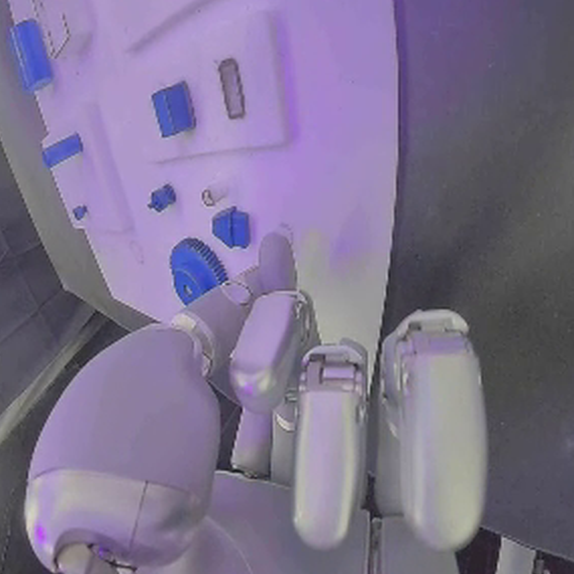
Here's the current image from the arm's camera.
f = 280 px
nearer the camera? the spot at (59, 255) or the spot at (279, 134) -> the spot at (279, 134)
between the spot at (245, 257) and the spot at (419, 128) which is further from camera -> the spot at (245, 257)
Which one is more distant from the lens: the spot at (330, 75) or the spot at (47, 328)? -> the spot at (47, 328)
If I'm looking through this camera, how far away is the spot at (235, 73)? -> 12.2 cm
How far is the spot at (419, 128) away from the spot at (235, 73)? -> 8.9 cm
